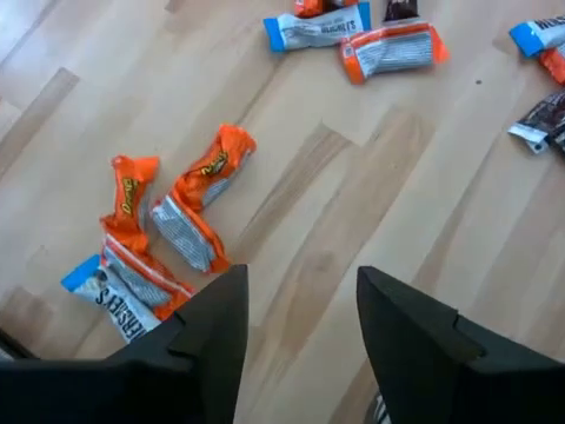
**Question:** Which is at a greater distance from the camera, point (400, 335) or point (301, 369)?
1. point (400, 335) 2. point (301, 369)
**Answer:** 2

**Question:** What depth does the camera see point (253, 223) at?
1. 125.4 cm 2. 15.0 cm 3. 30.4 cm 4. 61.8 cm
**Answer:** 3

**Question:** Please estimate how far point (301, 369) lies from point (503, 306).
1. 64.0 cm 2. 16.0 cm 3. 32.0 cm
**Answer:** 2

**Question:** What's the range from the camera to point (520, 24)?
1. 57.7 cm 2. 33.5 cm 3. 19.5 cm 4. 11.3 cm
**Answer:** 2

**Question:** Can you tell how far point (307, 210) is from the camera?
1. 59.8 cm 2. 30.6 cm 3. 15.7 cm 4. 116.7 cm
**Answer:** 2

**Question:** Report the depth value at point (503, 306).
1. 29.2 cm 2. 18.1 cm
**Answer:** 1

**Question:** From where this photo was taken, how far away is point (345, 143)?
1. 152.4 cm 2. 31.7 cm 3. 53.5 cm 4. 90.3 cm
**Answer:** 2

